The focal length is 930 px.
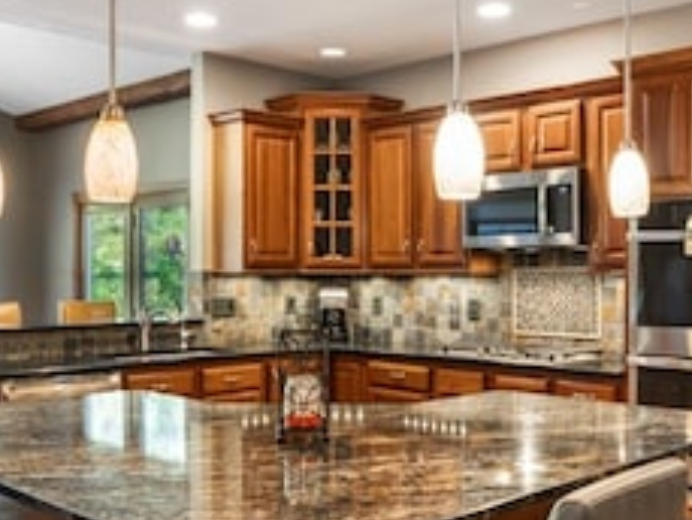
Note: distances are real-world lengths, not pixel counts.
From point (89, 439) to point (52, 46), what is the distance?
5.34 metres

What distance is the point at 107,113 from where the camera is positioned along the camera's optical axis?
2412 mm

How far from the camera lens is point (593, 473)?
197cm

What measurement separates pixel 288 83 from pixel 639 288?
3.04m

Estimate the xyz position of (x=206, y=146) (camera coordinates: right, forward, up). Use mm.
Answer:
(-860, 5845, 702)

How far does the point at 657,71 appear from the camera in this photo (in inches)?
161

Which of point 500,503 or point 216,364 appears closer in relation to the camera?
point 500,503

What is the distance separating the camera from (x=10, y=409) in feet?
9.39

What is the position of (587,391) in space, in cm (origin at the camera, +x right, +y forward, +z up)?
(114, 430, -62)

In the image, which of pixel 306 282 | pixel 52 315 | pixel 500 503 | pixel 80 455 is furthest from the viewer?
pixel 52 315

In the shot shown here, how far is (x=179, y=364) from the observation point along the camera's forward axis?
200 inches

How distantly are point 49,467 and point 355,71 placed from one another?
4.61 meters

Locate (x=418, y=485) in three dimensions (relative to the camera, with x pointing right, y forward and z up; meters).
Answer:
(0.15, 1.86, -0.46)

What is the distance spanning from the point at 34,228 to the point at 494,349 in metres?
5.57

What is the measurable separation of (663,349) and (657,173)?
2.58ft

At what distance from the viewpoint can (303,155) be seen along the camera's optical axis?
19.1ft

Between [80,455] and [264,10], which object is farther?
[264,10]

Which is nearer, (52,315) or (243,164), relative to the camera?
(243,164)

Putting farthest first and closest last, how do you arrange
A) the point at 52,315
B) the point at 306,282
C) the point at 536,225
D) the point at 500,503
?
the point at 52,315
the point at 306,282
the point at 536,225
the point at 500,503

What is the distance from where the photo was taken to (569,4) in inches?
186

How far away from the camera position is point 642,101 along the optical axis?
4.19 meters

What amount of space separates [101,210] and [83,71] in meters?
1.47

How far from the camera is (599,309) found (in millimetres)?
4999
